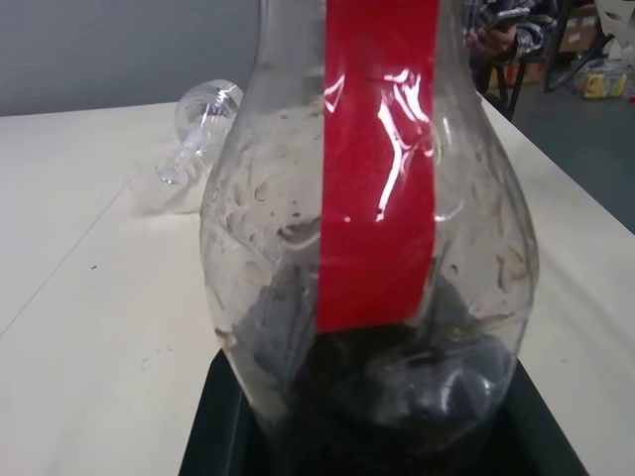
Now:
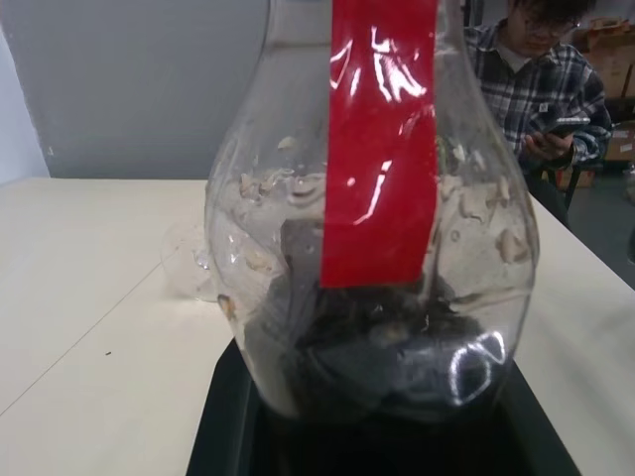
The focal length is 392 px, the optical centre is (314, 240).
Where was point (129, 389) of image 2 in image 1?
[122, 293]
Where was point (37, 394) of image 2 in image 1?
[36, 308]
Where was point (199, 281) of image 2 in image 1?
[167, 196]
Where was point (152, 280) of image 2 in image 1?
[120, 201]
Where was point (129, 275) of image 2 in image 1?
[96, 199]
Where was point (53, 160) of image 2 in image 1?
out of view
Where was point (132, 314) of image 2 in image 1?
[108, 233]
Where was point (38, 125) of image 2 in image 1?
out of view
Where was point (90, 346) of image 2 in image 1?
[75, 264]
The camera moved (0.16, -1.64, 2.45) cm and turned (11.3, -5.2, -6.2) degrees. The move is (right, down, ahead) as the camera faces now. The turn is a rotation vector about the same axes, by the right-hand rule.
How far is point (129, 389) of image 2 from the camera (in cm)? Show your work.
Same point in image 1: (122, 293)
Lens distortion: small
Corrected for the turn = (122, 293) rotated by (-11.3, 5.2, 6.2) degrees = (149, 351)
Disparity in y = 351 − 389 = -38 px
Pixels from centre = 351 − 240 = 111 px
Depth = (focal length × move down − pixels from centre × move ahead) ÷ disparity = (392 × (-1.64) − 111 × 2.45) ÷ (-38) = (-642.88 − 271.95) ÷ (-38) = -914.83 ÷ (-38) = 24.1 cm
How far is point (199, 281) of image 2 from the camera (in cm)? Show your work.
Same point in image 1: (167, 196)
Lens distortion: small
Corrected for the turn = (167, 196) rotated by (-11.3, 5.2, 6.2) degrees = (208, 260)
Disparity in y = 260 − 281 = -21 px
Pixels from centre = 260 − 240 = 20 px
Depth = (focal length × move down − pixels from centre × move ahead) ÷ disparity = (392 × (-1.64) − 20 × 2.45) ÷ (-21) = (-642.88 − 49) ÷ (-21) = -691.88 ÷ (-21) = 32.9 cm
